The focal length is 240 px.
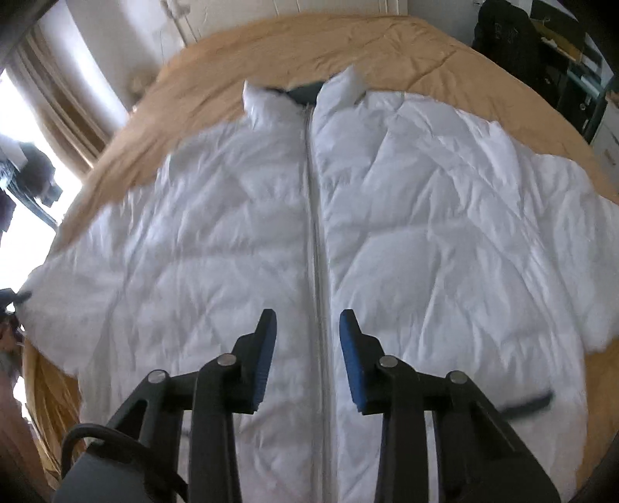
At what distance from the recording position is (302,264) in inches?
7.94

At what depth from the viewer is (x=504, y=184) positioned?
7.03 inches

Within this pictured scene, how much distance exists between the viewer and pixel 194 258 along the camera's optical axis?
8.64 inches

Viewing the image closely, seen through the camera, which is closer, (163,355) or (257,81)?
(163,355)

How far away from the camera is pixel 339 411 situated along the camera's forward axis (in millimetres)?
145

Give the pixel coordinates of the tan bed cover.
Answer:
(309, 42)

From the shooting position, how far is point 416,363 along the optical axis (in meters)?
0.147

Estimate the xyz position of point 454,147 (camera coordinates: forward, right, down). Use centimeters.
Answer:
(21.2, 16.6, -12.6)

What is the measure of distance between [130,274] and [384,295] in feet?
0.931

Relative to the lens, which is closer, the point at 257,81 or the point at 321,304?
the point at 321,304

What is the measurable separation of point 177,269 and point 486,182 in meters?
0.335

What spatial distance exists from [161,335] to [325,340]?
15.8 centimetres

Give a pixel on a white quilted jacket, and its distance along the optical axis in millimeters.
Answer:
(406,216), 196 millimeters

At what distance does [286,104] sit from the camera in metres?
0.309

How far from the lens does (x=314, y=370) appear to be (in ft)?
0.538

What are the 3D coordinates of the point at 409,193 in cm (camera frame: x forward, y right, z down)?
(20.4, 9.4, -6.1)

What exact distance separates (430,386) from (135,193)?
0.421 meters

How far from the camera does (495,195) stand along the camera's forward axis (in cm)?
18.0

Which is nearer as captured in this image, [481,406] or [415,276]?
[481,406]
